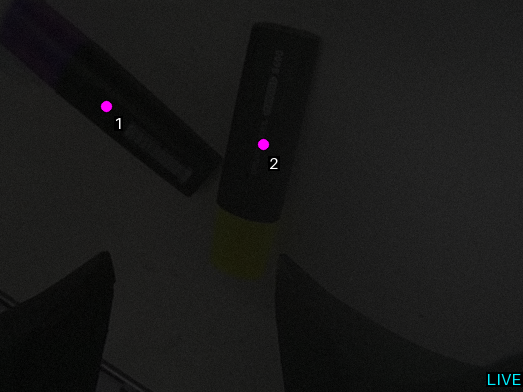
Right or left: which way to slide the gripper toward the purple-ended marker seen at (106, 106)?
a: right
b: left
b

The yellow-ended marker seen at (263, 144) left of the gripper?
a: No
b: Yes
a

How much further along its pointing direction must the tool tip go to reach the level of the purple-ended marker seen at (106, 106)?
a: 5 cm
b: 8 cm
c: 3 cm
b

